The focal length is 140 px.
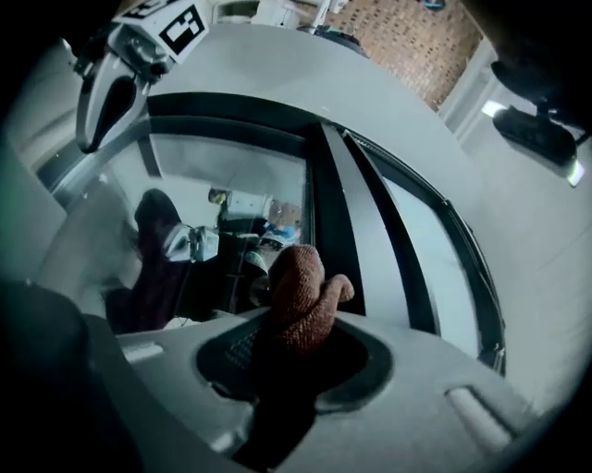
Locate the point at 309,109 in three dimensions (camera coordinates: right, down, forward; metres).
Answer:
(0.043, -0.450, 0.395)

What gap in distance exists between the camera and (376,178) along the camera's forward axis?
0.224 metres

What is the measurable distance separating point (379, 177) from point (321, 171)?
4.54 inches

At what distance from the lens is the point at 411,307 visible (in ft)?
0.351

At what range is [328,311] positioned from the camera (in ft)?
0.254

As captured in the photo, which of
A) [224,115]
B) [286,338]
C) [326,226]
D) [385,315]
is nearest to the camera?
[286,338]

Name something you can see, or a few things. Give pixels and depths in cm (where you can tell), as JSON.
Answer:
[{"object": "rust-brown cloth", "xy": [298, 289], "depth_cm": 8.2}, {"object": "dark upright frame bar", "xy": [335, 217]}, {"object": "window glass", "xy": [232, 180]}]

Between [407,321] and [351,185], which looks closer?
[407,321]

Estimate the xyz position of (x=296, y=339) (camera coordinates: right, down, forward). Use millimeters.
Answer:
(0, 56, 66)

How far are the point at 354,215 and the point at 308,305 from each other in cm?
11.2

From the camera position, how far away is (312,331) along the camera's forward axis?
6.9cm

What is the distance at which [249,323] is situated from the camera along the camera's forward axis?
7.2 centimetres

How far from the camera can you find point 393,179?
1.672 feet

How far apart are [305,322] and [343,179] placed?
186mm

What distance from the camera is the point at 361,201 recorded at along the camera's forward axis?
6.71 inches

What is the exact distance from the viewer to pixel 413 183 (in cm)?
51.8

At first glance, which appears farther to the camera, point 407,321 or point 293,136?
point 293,136

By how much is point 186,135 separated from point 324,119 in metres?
0.571
